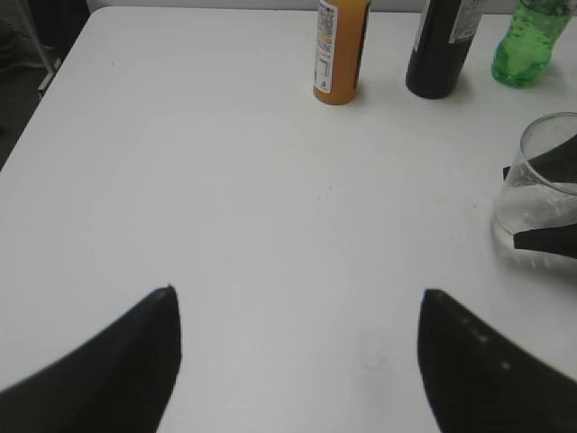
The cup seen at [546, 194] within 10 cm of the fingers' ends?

Nope

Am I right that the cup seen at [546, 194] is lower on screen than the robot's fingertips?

Nope

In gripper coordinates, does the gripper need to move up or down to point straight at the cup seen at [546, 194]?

Down

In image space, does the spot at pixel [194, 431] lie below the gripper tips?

Yep

